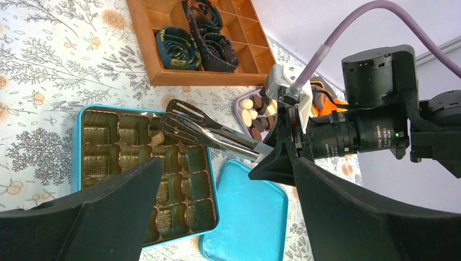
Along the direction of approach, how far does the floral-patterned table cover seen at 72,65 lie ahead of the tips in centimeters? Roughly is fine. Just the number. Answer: 22
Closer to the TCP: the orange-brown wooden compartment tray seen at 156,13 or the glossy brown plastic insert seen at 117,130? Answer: glossy brown plastic insert
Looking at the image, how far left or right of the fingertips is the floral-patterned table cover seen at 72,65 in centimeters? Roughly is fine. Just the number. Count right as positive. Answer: -24
